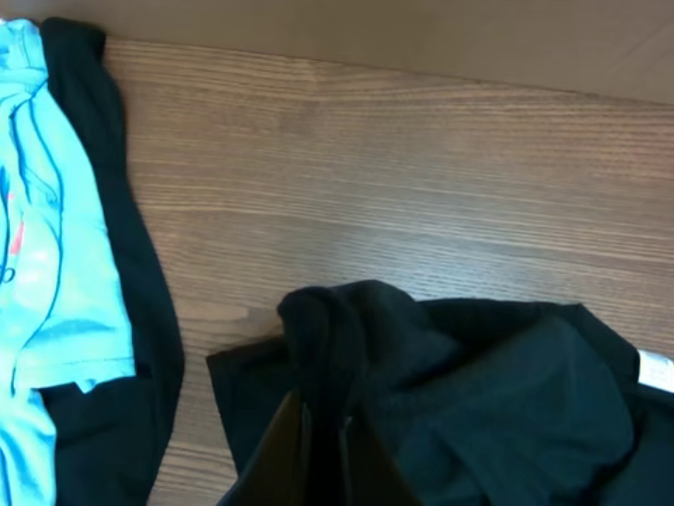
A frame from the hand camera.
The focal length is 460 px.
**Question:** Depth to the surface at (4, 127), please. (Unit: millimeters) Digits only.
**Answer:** 402

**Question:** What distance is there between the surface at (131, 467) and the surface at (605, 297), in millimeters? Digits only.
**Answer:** 444

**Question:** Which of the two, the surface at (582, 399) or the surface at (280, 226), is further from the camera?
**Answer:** surface at (280, 226)

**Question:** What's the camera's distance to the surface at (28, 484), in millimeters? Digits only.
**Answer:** 355

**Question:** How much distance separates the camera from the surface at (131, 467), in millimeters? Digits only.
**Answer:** 377

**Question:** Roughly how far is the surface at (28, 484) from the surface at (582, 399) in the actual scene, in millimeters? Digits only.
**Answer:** 418

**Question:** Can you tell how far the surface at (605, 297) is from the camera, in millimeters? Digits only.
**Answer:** 419

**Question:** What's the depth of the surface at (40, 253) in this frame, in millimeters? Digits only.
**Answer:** 381

